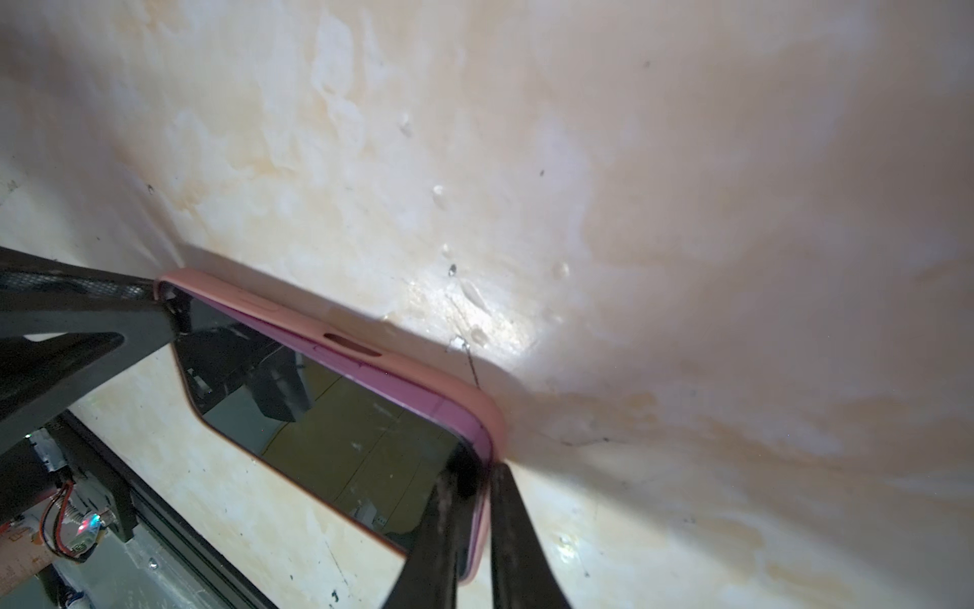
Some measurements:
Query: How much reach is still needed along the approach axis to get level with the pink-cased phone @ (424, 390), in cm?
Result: 1.3 cm.
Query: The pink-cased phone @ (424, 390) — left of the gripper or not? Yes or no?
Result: Yes.
